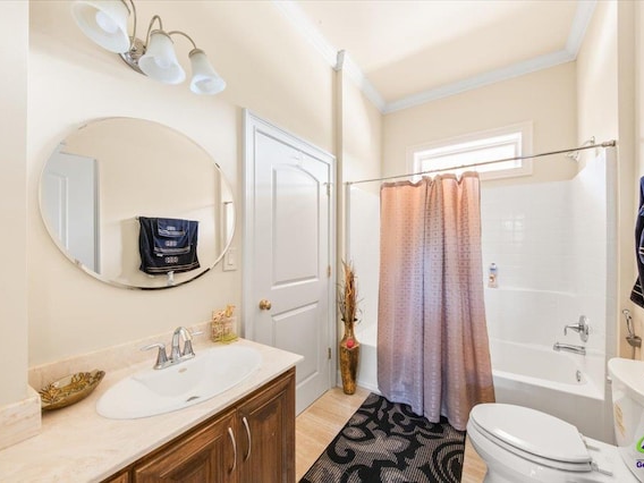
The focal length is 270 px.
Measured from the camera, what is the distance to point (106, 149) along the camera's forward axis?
42.1 inches

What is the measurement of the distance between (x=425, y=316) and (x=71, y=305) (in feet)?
6.36

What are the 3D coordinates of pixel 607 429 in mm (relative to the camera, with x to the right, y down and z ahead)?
(1624, 1065, 1446)

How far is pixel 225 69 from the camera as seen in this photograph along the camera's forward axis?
152 cm

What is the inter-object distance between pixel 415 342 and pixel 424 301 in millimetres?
335

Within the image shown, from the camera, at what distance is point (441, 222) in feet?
6.27

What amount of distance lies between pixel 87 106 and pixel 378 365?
2.31m

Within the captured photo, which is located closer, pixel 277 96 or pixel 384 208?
pixel 277 96

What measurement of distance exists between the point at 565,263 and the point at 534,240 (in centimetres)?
29

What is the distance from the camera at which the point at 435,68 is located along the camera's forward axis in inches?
97.2

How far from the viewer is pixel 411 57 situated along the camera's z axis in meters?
2.33

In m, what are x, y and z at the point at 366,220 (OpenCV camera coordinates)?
(0.47, -0.22, 2.71)

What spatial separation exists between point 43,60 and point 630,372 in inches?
97.0

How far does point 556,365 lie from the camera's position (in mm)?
2100

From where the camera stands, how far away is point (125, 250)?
1.12m

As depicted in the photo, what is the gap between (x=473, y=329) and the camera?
5.95ft

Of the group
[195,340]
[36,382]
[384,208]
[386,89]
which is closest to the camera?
[36,382]

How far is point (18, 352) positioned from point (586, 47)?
11.6 feet

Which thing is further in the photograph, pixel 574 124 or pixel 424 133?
pixel 424 133

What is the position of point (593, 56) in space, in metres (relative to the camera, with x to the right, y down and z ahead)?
(1.89, -1.29, 1.77)

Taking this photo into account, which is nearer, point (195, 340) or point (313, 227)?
point (195, 340)

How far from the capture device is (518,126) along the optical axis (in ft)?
8.01

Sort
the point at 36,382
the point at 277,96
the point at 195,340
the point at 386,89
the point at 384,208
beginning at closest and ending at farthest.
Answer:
the point at 36,382 → the point at 195,340 → the point at 277,96 → the point at 384,208 → the point at 386,89
